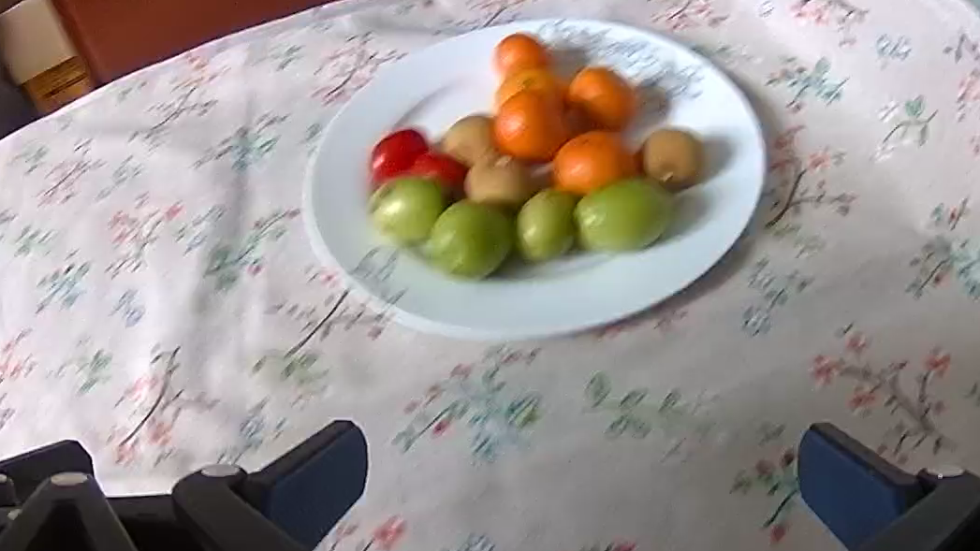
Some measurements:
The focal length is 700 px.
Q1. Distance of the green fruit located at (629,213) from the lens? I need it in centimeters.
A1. 26

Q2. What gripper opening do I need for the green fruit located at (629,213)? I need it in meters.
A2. 0.04

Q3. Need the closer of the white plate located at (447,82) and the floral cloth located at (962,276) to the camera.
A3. floral cloth

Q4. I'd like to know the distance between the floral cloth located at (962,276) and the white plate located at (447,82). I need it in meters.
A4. 0.27

